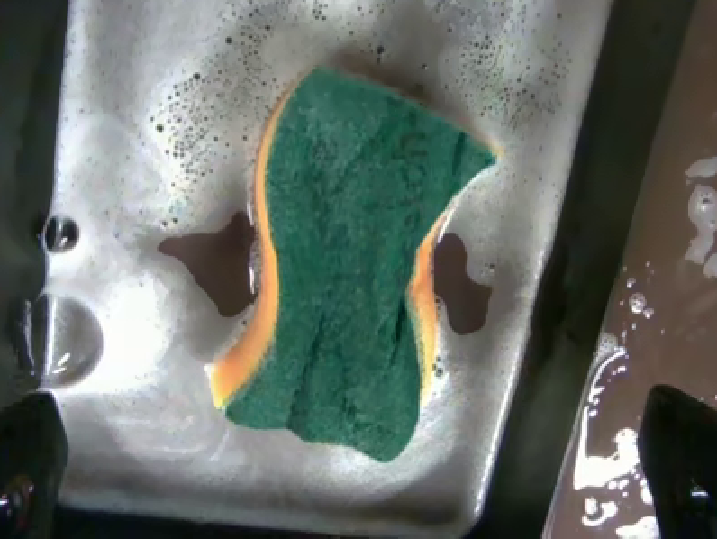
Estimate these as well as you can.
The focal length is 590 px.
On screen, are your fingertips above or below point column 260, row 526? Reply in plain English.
The fingertips appear above point column 260, row 526 in the image.

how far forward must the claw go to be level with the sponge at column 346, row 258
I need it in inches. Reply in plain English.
Projected onto the approach axis, the distance from the fingertips to the sponge at column 346, row 258 comes to 3.1 in.

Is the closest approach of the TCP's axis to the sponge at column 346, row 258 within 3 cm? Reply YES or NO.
YES

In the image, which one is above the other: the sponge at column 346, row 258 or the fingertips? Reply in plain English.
The sponge at column 346, row 258 appears above the fingertips in the image.

